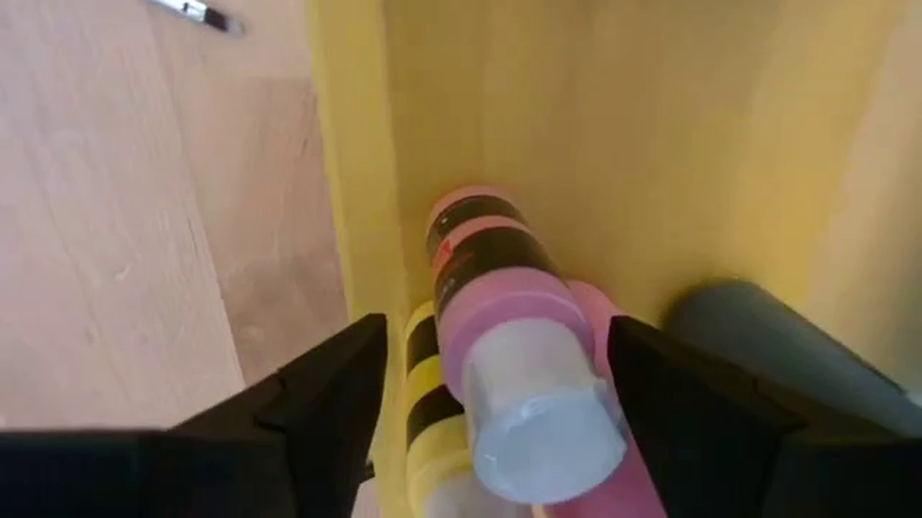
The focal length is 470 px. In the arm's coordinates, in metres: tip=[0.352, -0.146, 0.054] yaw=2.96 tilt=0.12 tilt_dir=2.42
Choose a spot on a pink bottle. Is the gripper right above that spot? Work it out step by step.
Pink bottle: pixel (512, 361)
Spot straight below the gripper: (504, 334)
Offset right in the picture: about -0.004 m
Offset up in the picture: about 0.010 m (measured in the arm's xy plane; from this camera angle, the point appears below the landing spot)
Picture right, in the arm's axes = (cos(yaw), sin(yaw)) = (cos(2.96), sin(2.96)) = (-0.984, 0.181)
Picture up, in the arm's axes = (-sin(yaw), cos(yaw)) = (-0.181, -0.984)
Move = offset right * picture right + offset up * picture up = -0.004 * (-0.984, 0.181) + 0.010 * (-0.181, -0.984) = (0.002, -0.011) m
Target = tip + move = (0.352, -0.146) + (0.002, -0.011) = (0.354, -0.157) m
Length of the move = sqrt(0.002^2 + (-0.011)^2) = 0.011 m
Lined up (within 0.02 m)? 0.011 < 0.02, so yes
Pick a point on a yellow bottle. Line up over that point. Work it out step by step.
Yellow bottle: pixel (428, 389)
Spot straight below the gripper: (504, 334)
Offset right in the picture: about -0.018 m
Offset up in the picture: about -0.026 m
Picture right, in the arm's axes = (cos(yaw), sin(yaw)) = (cos(2.96), sin(2.96)) = (-0.984, 0.181)
Picture up, in the arm's axes = (-sin(yaw), cos(yaw)) = (-0.181, -0.984)
Move = offset right * picture right + offset up * picture up = -0.018 * (-0.984, 0.181) + (-0.026) * (-0.181, -0.984) = (0.022, 0.022) m
Target = tip + move = (0.352, -0.146) + (0.022, 0.022) = (0.374, -0.124) m
Length of the move = sqrt(0.022^2 + 0.022^2) = 0.031 m
Lined up to begin with (within 0.02 m)? 0.031 >= 0.02, so no
